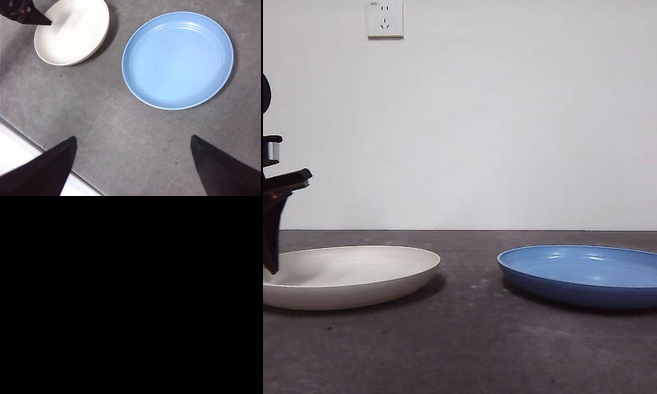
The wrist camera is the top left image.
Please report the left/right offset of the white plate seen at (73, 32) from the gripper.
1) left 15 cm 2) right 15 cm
1)
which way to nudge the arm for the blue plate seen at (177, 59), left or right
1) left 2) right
2)
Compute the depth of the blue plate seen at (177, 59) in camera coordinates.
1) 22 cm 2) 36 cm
2)
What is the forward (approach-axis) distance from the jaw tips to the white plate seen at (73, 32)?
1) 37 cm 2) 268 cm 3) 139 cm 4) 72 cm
1)
